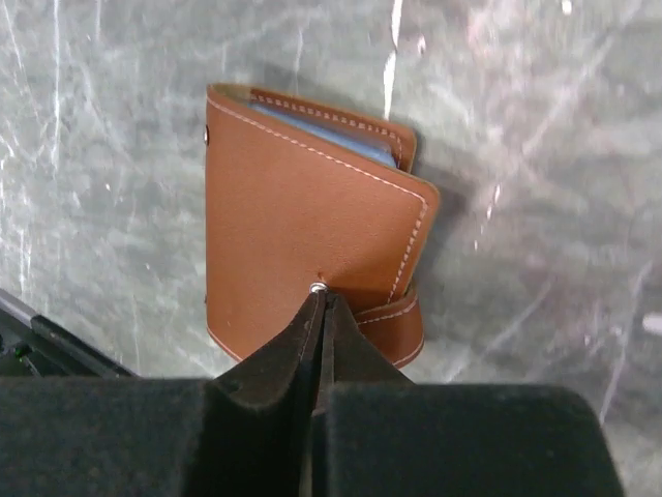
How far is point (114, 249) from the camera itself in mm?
223

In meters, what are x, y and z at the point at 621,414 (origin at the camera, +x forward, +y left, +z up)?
(0.116, -0.077, -0.044)

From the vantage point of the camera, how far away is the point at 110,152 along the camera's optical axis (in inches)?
7.91

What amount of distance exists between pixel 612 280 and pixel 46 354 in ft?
1.031

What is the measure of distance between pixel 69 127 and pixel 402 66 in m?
0.172

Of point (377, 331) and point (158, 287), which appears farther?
point (158, 287)

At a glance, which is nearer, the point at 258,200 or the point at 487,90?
the point at 487,90

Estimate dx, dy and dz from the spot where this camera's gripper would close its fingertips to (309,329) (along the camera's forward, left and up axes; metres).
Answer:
(-0.041, 0.004, -0.001)

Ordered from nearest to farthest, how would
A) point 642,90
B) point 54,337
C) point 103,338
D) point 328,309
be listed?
point 642,90
point 328,309
point 103,338
point 54,337

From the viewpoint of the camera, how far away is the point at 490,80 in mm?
105

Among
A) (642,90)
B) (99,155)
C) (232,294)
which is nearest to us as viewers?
(642,90)

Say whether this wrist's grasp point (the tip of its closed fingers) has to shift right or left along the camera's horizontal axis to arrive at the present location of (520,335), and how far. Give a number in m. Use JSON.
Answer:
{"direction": "right", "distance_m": 0.054}

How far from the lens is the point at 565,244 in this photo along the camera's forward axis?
0.109 meters

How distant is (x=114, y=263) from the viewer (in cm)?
22.7

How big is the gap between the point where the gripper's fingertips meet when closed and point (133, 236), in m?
0.112

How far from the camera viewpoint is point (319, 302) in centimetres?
13.2

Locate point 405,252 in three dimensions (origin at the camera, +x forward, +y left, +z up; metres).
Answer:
(0.125, -0.021, -0.001)

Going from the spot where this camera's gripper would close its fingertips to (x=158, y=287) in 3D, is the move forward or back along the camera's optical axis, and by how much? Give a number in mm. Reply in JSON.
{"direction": "forward", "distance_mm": 60}

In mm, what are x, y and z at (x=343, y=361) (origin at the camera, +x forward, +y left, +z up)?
(87, -3, -22)

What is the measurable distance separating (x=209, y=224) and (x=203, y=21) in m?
0.066

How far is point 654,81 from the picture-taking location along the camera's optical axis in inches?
3.50

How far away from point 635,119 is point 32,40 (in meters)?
0.243

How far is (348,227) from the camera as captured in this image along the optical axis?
130 millimetres

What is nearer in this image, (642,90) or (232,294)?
(642,90)

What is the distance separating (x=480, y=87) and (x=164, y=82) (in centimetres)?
11.7

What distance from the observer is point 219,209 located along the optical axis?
15.0cm
